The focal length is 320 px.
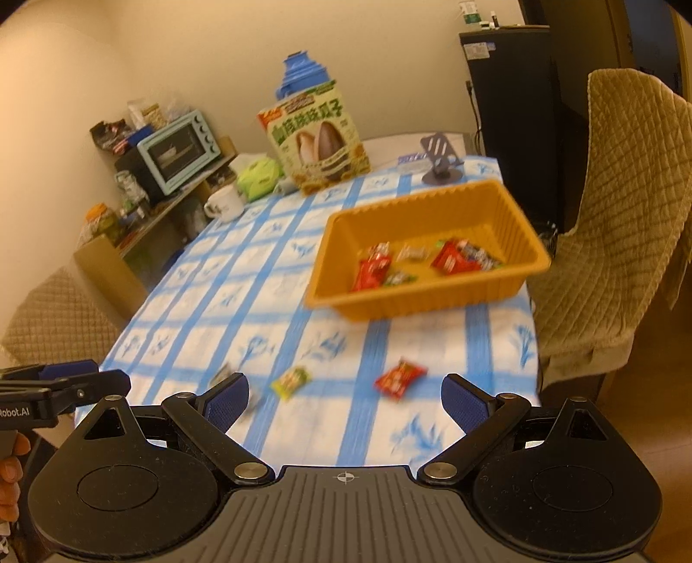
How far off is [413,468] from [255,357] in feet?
0.87

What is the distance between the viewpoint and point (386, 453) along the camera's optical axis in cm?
27.9

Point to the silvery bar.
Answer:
(222,373)

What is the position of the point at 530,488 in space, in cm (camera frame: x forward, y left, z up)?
(4.6, -3.5, -3.6)

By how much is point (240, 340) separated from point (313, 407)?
0.19 m

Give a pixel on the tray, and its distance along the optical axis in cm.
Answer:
(426, 300), 36.2 cm

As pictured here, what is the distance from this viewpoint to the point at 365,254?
1.703 ft

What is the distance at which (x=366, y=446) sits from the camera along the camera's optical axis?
0.29 metres

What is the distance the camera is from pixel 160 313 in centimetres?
63.5

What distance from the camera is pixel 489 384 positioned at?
291mm

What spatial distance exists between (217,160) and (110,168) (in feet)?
1.98

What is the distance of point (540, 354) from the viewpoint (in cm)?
64.3

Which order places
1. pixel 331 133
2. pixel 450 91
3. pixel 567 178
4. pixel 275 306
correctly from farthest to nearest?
pixel 450 91 > pixel 567 178 > pixel 331 133 > pixel 275 306

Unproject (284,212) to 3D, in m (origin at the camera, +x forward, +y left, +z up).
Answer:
(0.768, 0.153, 0.214)

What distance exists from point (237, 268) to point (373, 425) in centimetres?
46.0

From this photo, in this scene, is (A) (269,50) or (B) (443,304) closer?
(B) (443,304)

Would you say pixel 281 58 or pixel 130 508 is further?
pixel 281 58

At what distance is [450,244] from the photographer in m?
0.40

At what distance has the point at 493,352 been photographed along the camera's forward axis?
12.39 inches
